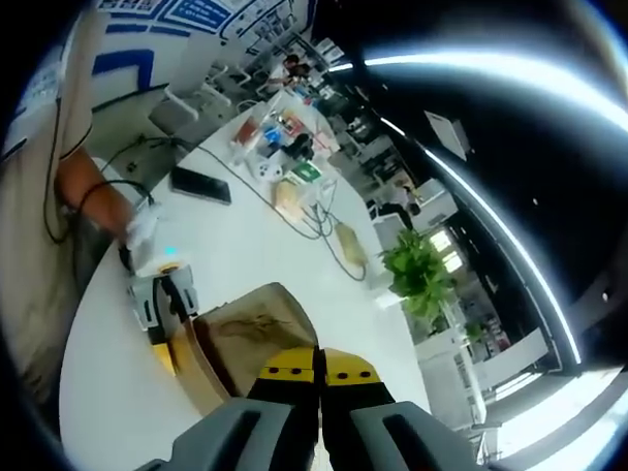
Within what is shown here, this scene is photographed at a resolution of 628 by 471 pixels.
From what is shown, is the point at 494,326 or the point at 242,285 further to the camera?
the point at 494,326

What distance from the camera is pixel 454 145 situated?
3.10m

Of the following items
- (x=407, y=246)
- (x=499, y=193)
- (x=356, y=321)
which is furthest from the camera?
(x=499, y=193)

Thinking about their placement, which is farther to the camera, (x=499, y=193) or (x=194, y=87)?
(x=499, y=193)

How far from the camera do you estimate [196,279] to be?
1.104 ft

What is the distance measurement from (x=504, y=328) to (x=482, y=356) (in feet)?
2.67

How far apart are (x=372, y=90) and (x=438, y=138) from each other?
7.912ft

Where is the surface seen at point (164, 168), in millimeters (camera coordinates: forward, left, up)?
(1225, 1048, 468)

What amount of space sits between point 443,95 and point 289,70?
2595 millimetres

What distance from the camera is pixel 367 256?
3.566ft

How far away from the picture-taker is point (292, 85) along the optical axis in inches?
116.49

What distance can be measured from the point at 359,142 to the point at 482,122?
3.88 m

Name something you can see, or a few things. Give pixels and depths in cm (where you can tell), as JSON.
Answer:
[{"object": "box", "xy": [245, 339]}, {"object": "table", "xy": [277, 246], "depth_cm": 57.6}, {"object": "plant", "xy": [416, 277], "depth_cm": 71.6}, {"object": "phone", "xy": [198, 186], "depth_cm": 44.6}]

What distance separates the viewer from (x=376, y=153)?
567.2 cm

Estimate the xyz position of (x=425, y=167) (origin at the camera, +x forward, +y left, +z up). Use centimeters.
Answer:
(510.6, -291.3, 182.4)

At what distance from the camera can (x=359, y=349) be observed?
1.900 feet

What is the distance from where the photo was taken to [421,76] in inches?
110.01

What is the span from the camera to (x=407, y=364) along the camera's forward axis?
754 mm
